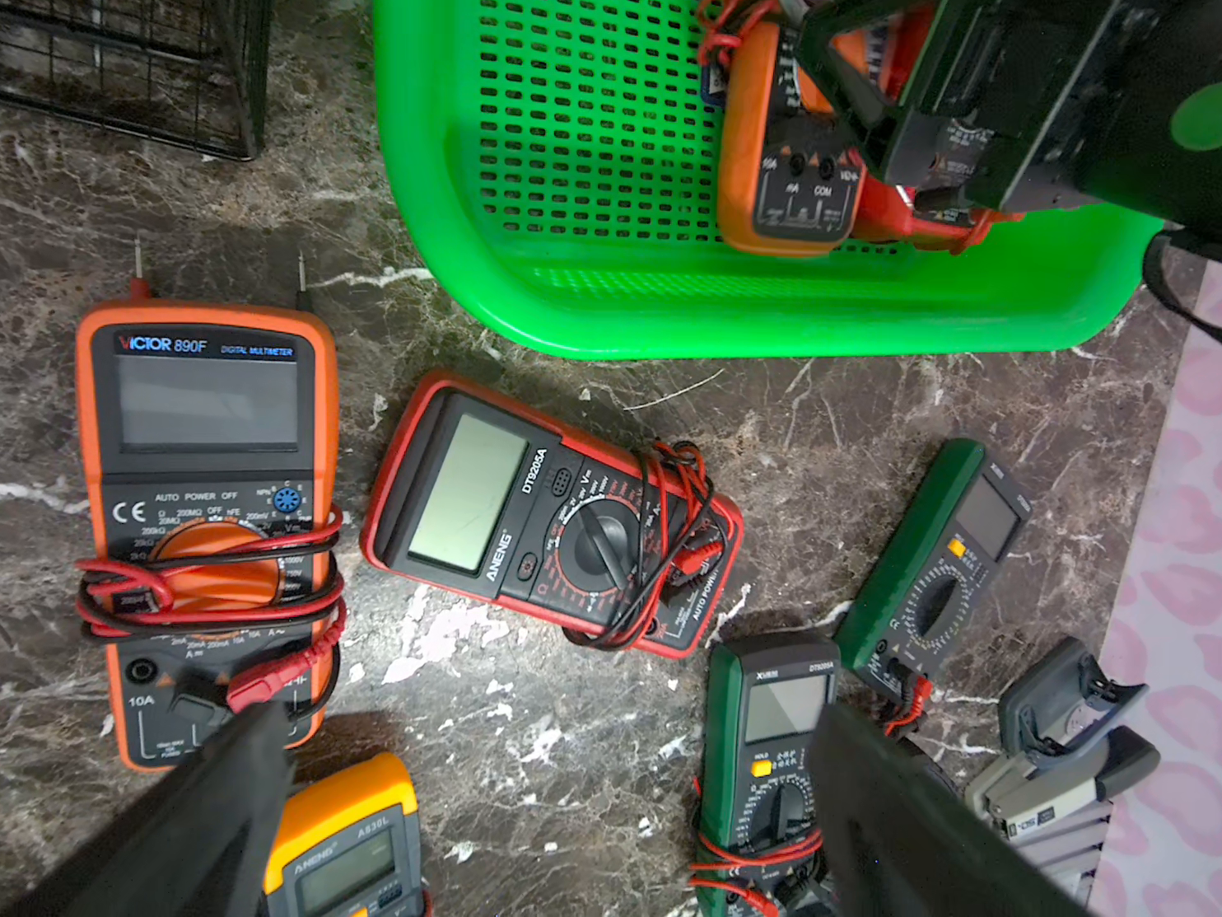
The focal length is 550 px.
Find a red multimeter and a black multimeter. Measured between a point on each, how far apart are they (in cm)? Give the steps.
Red multimeter: at (519, 513), depth ≈ 25.1 cm
Black multimeter: at (771, 675), depth ≈ 33.1 cm
Offset in the image plane ≈ 18.0 cm
Depth offset = 33.1 - 25.1 = 8.0 cm
Straight-line distance = sqrt(offset in the image plane^2 + depth offset^2) = sqrt(18.0^2 + 8.0^2) = 19.7 cm
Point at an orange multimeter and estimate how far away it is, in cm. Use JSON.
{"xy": [212, 605], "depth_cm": 20.0}
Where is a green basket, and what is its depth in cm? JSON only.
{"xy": [546, 122], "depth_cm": 24.7}
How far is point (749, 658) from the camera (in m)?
0.330
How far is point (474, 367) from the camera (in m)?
0.266
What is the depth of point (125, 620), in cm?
18.9
